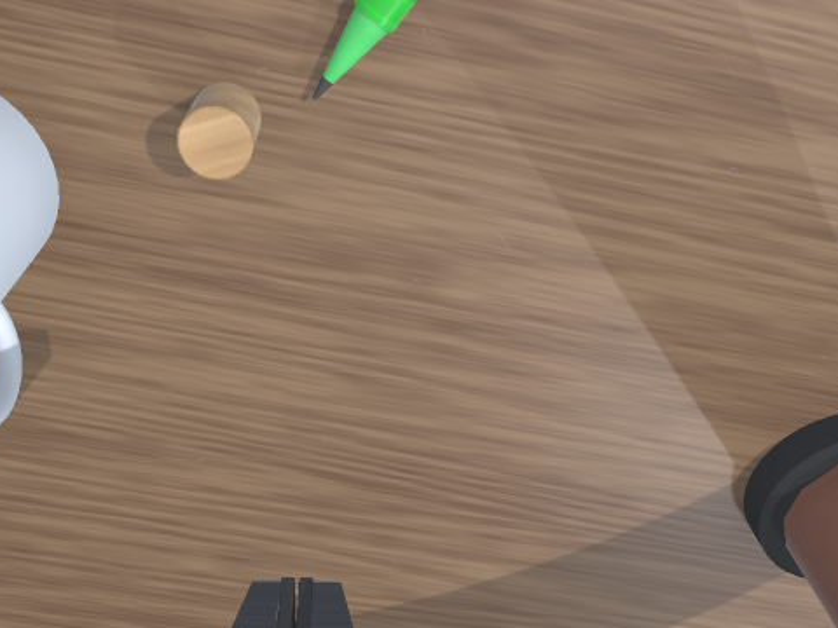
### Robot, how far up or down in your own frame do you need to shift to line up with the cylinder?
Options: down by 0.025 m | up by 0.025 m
up by 0.025 m

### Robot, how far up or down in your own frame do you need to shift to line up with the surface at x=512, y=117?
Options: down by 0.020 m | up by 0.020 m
up by 0.020 m

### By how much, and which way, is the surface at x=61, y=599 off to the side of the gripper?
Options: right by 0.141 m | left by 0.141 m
left by 0.141 m

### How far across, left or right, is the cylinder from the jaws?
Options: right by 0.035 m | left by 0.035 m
left by 0.035 m

